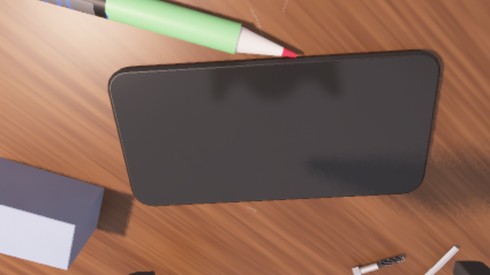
Relative to my fingers, the marker is on my left.
Right now, the phone is 8.9 cm from the gripper tips.
In the wrist camera view, aligning the jaws with the point at (76,119) takes a move of 10.3 cm left and 0.8 cm up.
Distance from the fingertips to the bolt: 13.6 cm.
Relative to my fingers, the block at pixel (24,212) is on my left.
